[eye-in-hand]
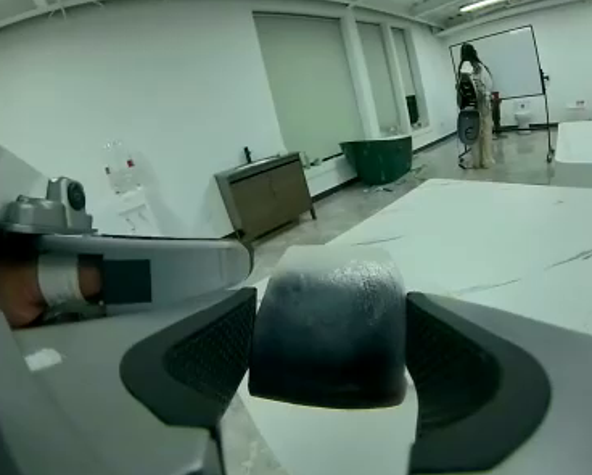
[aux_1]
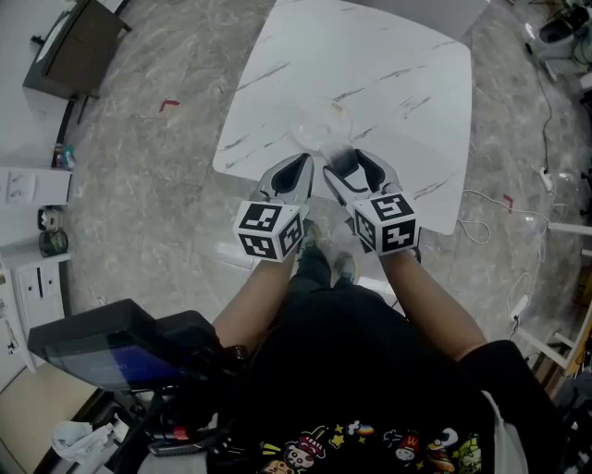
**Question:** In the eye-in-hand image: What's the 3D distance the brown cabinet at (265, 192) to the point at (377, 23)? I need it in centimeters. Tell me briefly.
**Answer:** Looks like 1091 centimeters.

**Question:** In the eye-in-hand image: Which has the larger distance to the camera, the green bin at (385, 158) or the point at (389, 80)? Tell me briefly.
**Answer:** the point at (389, 80)

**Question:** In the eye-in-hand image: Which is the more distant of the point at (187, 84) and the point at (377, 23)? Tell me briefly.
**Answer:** The point at (377, 23) is deeper.

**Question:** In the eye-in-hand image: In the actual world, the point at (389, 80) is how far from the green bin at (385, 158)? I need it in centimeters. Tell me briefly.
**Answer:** Estimated: 601 centimeters.

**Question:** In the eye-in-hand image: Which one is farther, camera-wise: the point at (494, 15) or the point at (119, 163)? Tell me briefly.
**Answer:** The point at (494, 15) is further away.

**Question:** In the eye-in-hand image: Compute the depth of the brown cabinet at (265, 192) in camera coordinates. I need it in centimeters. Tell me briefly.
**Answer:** Roughly 674 centimeters from the viewpoint.

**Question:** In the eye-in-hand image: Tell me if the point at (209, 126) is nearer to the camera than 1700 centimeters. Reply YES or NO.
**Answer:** YES

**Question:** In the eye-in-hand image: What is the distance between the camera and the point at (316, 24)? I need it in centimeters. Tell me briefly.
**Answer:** I'd estimate 766 centimeters.

